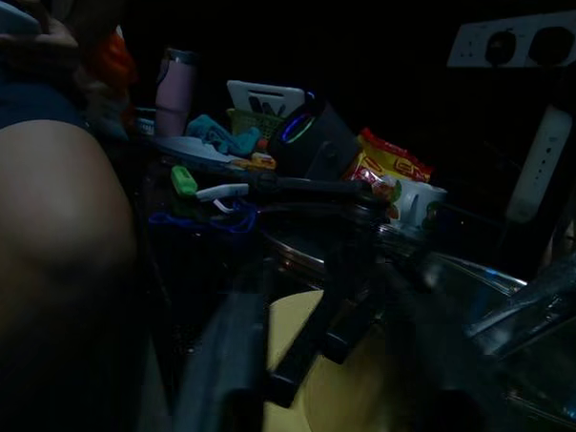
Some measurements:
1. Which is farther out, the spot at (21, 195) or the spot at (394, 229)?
the spot at (394, 229)
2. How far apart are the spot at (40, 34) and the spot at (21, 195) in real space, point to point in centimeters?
around 23.1 centimeters
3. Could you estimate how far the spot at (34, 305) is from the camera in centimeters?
around 32.5 centimeters
